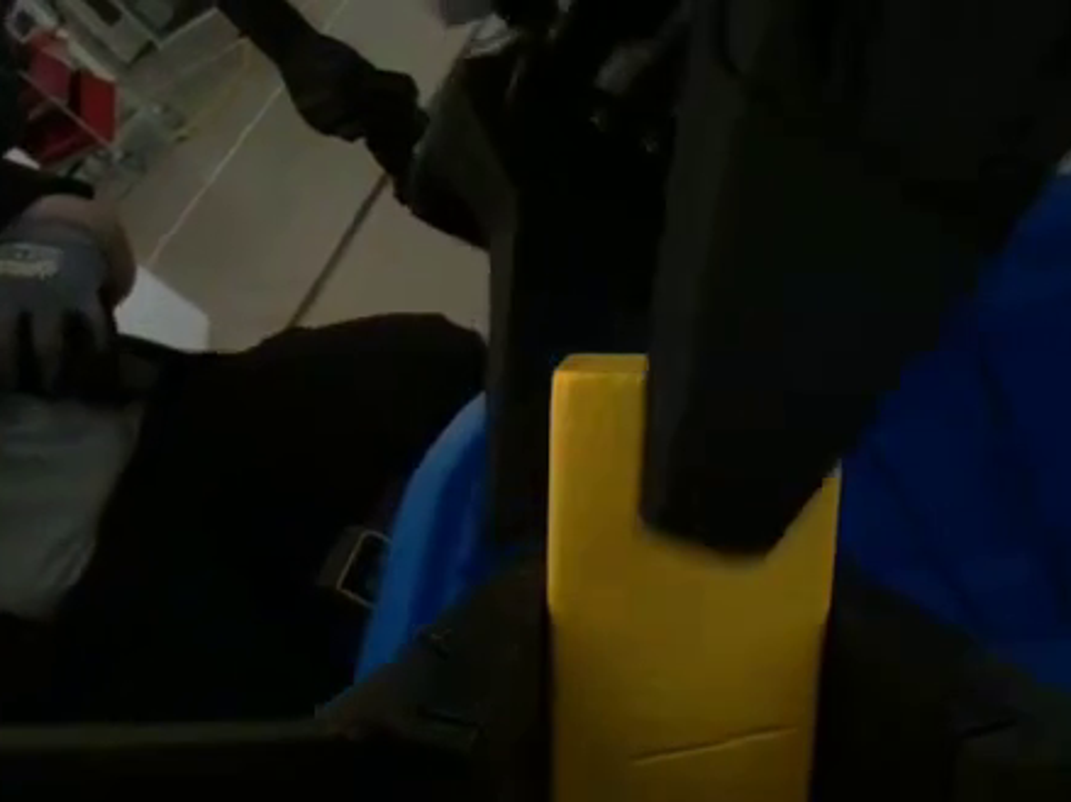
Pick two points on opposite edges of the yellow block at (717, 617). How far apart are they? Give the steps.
Real span ~ 2.9 cm
Endpoints: (551, 616), (824, 618)
Span in the image = sqrt((824 - 551)**2 + (618 - 616)**2) = 273 px
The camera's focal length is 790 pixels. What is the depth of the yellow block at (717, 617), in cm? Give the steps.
Distance = focal length * real span / span in the image = 790 * 2.9 / 273 = 8.4 cm
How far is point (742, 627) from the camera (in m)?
0.084
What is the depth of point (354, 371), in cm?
67.9
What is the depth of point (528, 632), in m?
0.078
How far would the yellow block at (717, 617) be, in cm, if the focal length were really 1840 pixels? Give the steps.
Distance = focal length * real span / span in the image = 1840 * 2.9 / 273 = 19.5 cm
